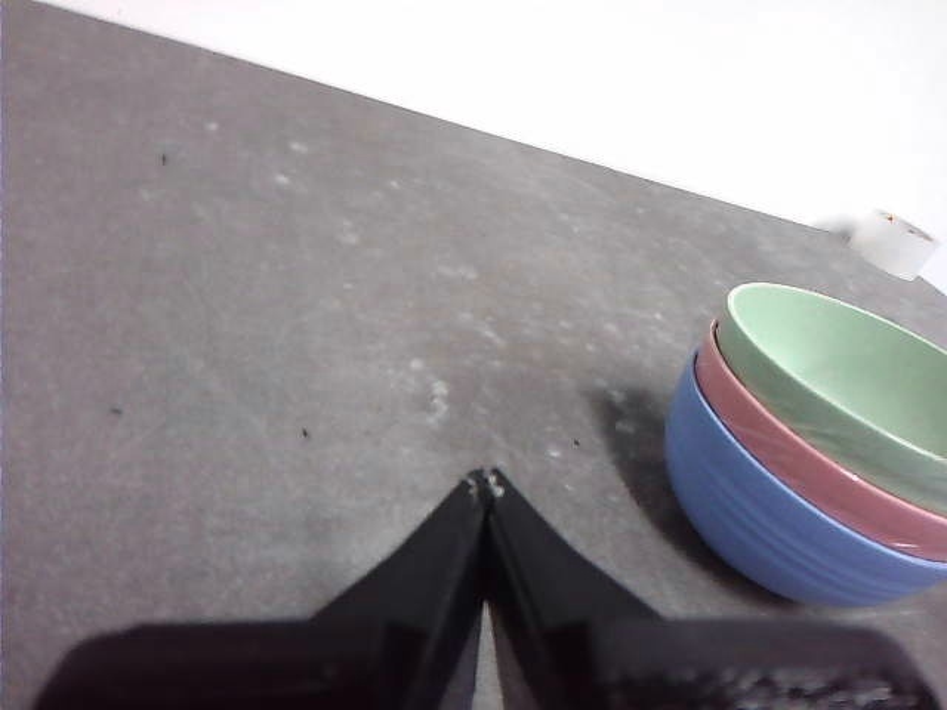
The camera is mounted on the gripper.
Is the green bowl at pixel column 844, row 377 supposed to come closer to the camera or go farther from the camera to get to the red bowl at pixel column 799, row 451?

Closer.

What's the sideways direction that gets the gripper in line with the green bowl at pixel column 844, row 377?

Right.

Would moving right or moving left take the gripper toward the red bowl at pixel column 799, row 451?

Right.

